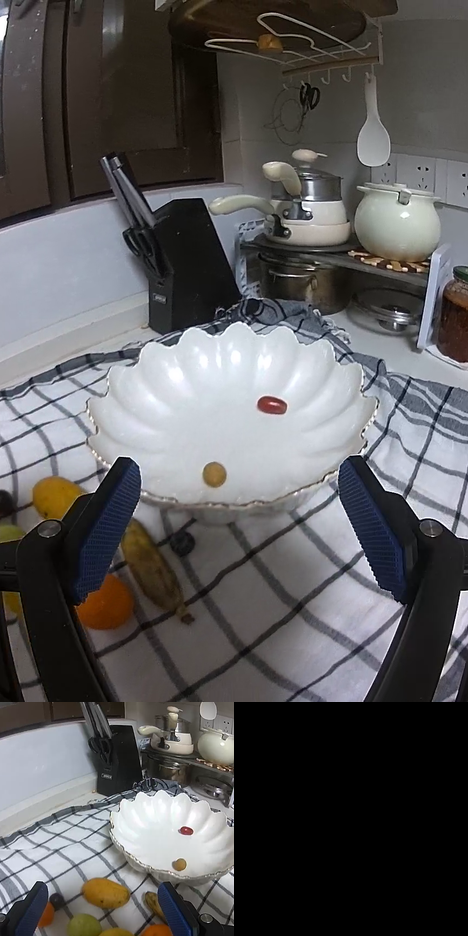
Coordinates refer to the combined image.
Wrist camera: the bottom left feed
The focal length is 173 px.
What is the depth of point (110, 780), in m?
0.531
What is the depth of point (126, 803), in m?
0.400
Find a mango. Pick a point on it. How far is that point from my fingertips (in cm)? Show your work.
Where the fingertips would meet: pixel (102, 883), depth ≈ 13.1 cm
Mango: pixel (105, 892), depth ≈ 25.4 cm
Forward = object depth - fingertip depth = 25.4 - 13.1 = 12.3 cm
Right of the fingertips ≈ 0.5 cm
Down from the fingertips ≈ 4.8 cm
Straight-line distance = sqrt(forward^2 + right^2 + down^2) = sqrt(12.3^2 + 0.5^2 + 4.8^2) = 13.2 cm
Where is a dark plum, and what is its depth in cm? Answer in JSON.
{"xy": [57, 901], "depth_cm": 25.7}
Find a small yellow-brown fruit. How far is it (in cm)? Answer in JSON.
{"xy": [179, 864], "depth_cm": 30.6}
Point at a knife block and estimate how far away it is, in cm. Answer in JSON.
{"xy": [119, 760], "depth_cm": 47.8}
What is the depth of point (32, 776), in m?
0.440
